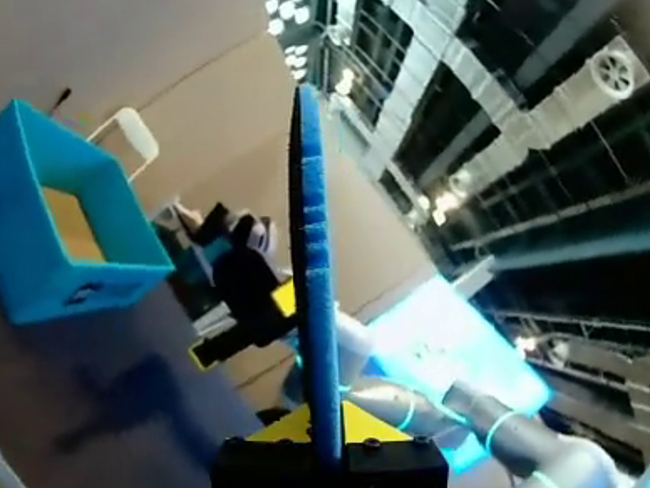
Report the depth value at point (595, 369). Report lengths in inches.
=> about 168.9 in
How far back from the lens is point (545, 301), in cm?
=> about 505.9 cm
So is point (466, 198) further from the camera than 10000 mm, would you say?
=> no
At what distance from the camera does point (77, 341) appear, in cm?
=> about 43.9 cm
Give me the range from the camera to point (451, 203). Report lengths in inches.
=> about 232.5 in
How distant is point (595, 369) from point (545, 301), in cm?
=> about 152.6 cm
